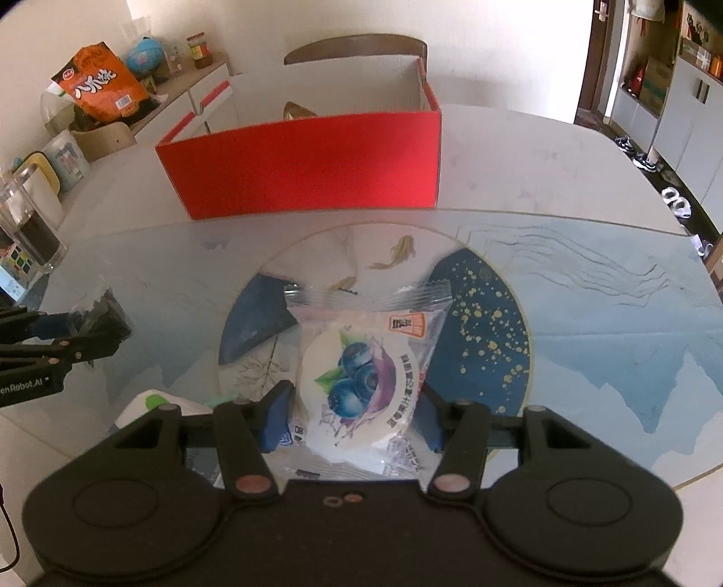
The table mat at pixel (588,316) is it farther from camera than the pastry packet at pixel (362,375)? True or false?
true
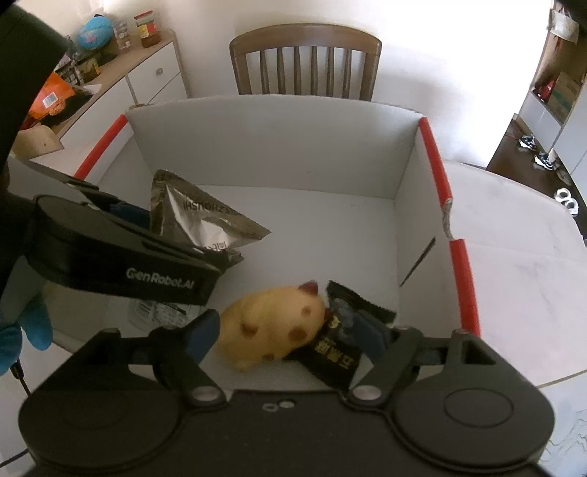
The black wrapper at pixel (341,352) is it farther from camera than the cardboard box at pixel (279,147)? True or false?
false
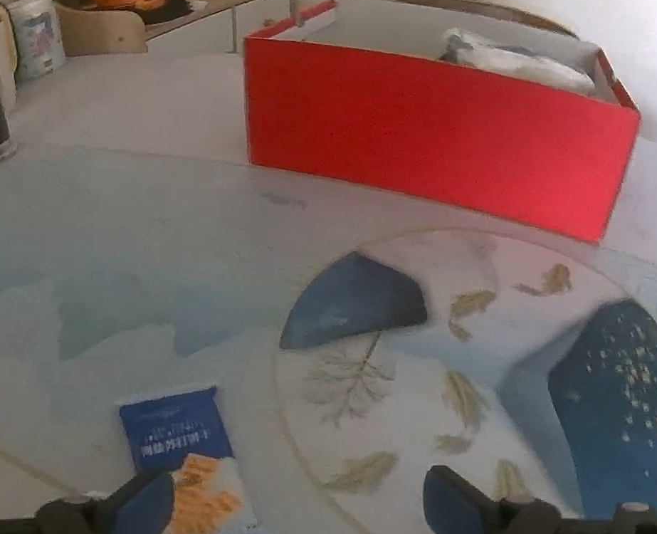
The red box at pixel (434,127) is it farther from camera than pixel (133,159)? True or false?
false
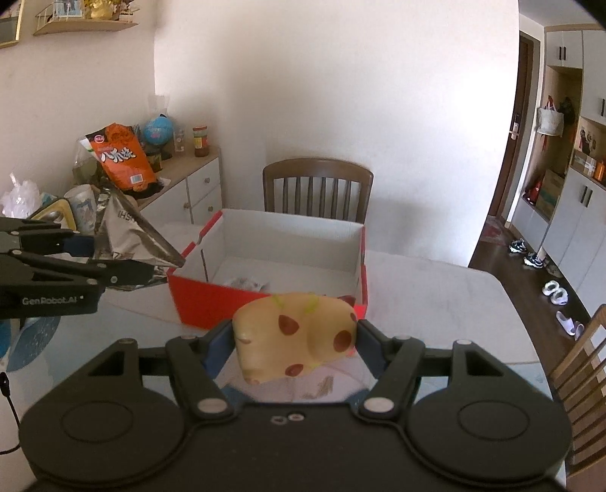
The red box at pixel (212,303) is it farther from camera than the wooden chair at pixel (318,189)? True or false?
false
